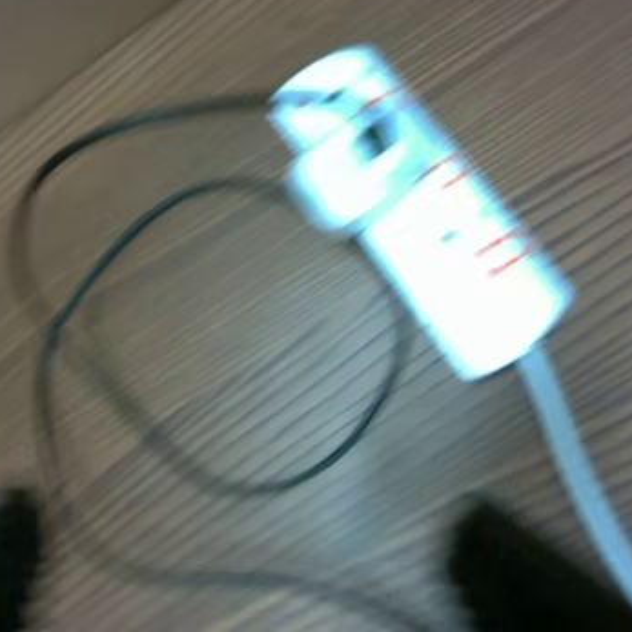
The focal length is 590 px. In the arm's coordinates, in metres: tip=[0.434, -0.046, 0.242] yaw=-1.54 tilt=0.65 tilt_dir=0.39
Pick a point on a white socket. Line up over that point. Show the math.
White socket: at (427, 214)
Where the gripper would land: (377, 437)
Offset right in the picture ≈ 0.031 m
Offset up in the picture ≈ 0.120 m
Picture right, in the arm's axes = (cos(yaw), sin(yaw)) = (cos(-1.54), sin(-1.54)) = (0.031, -1.000)
Picture up, in the arm's axes = (-sin(yaw), cos(yaw)) = (1.000, 0.031)
Move = offset right × picture right + offset up × picture up = 0.031 × (0.031, -1.000) + 0.120 × (1.000, 0.031) = (0.121, -0.027) m
Goal = tip + move = (0.434, -0.046) + (0.121, -0.027) = (0.555, -0.073) m
Length of the move = √(0.121² + (-0.027)²) = 0.124 m
Lined up before moving (within 0.02 m)? 0.124 ≥ 0.02, so no
